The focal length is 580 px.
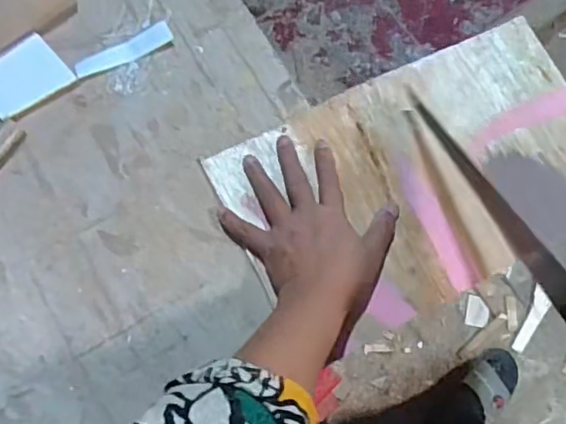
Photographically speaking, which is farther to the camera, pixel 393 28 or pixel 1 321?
pixel 393 28

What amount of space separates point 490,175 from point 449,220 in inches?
2.45

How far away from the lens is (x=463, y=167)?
1.778 feet

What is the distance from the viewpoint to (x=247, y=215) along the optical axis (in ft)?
1.771

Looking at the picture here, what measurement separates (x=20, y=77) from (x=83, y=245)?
0.170 m

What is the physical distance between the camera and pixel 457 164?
21.39 inches

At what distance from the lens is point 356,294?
47.4 centimetres

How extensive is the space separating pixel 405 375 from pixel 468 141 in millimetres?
745

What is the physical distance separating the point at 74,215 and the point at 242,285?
0.161 meters

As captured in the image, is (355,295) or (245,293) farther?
(245,293)

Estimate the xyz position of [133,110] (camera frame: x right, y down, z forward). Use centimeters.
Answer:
(-13.4, -9.5, 58.5)

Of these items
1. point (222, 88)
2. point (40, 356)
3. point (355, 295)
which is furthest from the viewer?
point (222, 88)

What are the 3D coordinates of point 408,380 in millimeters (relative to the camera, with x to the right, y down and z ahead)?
(261, 350, 1164)

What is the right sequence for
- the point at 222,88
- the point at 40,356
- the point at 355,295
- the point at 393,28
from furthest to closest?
1. the point at 393,28
2. the point at 222,88
3. the point at 40,356
4. the point at 355,295

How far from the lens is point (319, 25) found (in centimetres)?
125.1

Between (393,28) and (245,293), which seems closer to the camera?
(245,293)

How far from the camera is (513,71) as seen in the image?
1.828ft

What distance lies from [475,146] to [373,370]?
74.1cm

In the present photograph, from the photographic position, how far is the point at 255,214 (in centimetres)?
54.0

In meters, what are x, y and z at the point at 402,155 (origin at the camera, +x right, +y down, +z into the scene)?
(0.116, -0.054, 0.549)

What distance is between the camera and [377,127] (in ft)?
1.828

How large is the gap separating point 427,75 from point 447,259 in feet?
0.618

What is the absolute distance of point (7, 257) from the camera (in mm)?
553
